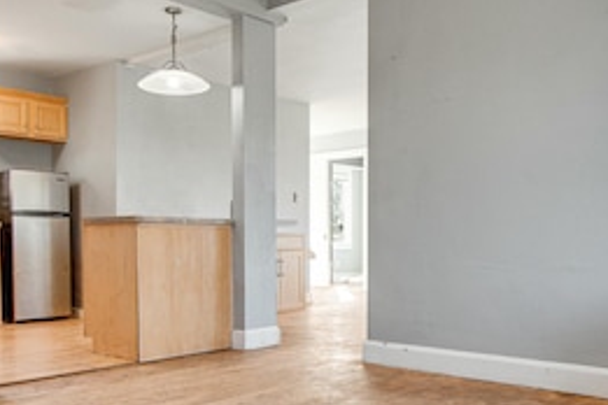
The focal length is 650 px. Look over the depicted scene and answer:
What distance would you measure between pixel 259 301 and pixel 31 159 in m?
3.91

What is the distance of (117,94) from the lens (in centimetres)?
699

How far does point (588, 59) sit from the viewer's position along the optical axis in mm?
3560

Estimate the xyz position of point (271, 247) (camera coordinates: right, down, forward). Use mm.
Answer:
(-257, 379, 5181)

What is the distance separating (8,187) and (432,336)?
189 inches

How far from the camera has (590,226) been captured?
3472 mm

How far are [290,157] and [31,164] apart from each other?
3.19m

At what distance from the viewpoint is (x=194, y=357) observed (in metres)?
4.66

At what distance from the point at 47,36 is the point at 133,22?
37.9 inches

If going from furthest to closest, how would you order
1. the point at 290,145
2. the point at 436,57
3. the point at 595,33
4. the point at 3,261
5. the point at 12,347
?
the point at 290,145, the point at 3,261, the point at 12,347, the point at 436,57, the point at 595,33

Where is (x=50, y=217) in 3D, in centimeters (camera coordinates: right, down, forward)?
(-270, 19, 701)

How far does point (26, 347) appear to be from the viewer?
506cm

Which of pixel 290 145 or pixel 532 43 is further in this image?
pixel 290 145

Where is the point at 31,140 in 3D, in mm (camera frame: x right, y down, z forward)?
(-3072, -663, 7530)

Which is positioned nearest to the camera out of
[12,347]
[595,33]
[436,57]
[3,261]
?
[595,33]

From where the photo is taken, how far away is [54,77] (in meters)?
7.67

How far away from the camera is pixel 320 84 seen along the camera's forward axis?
7.97 metres

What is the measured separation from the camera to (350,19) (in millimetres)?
5793

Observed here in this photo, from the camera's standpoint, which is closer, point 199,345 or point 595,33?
point 595,33

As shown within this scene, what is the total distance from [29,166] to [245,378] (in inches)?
189

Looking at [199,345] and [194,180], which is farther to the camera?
[194,180]

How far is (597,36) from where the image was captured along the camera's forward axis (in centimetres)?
354

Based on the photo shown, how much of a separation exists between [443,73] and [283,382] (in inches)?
84.9
